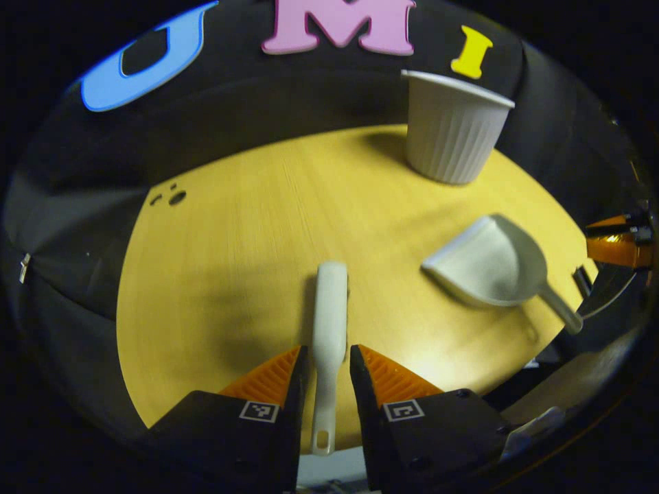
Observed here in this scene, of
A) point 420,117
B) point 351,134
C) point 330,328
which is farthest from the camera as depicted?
point 351,134

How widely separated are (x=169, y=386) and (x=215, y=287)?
214 mm

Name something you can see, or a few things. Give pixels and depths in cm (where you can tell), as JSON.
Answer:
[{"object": "bin", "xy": [451, 130], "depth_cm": 26.8}, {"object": "yellow wooden table", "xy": [242, 226], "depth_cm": 37.1}, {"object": "dustpan", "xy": [489, 264], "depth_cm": 28.6}, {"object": "white broom", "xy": [329, 302]}]

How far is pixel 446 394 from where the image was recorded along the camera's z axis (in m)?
0.065

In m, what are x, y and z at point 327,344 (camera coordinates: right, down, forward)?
(-0.001, 0.094, 0.170)

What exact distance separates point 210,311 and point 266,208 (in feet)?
0.754

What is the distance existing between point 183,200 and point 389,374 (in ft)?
1.710

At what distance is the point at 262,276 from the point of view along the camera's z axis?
1.025ft

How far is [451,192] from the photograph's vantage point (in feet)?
1.274

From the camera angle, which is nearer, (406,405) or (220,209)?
(406,405)

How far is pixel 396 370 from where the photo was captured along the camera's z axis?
10.0cm

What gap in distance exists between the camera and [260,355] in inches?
9.55

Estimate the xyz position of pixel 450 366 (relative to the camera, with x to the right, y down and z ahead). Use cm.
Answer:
(15.8, 17.3, 21.3)

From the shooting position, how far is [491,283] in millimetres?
267

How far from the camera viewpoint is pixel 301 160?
465 mm

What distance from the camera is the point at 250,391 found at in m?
0.078

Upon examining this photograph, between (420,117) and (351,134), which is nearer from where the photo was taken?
(420,117)

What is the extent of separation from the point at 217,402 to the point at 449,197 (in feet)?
1.526
